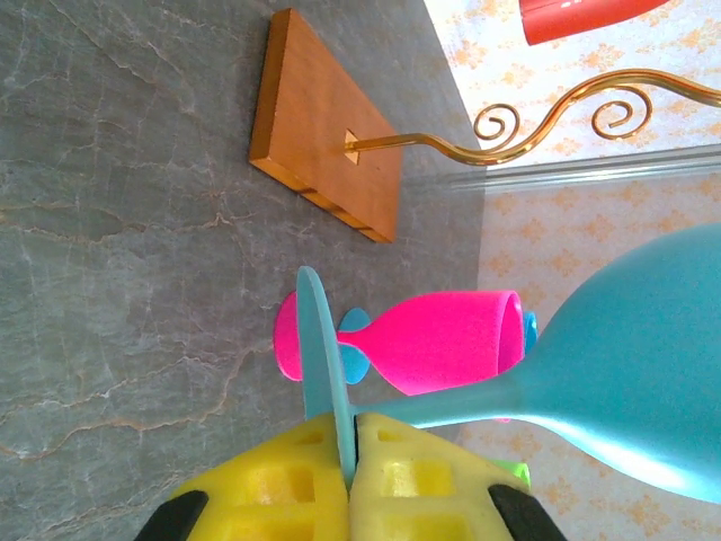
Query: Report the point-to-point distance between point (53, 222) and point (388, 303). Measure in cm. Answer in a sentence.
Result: The distance is about 36.6 cm.
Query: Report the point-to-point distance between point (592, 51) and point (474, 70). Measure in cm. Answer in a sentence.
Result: The distance is about 17.4 cm.
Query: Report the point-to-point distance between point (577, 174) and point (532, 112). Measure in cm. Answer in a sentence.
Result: The distance is about 19.4 cm.
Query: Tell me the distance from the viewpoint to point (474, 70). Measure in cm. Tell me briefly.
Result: About 73.7 cm from the camera.
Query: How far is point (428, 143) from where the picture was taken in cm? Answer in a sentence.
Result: I'd say 36.1 cm.
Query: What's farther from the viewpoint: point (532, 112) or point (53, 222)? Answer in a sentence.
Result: It's point (532, 112).
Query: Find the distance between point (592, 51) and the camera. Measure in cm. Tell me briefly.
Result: Around 66.6 cm.
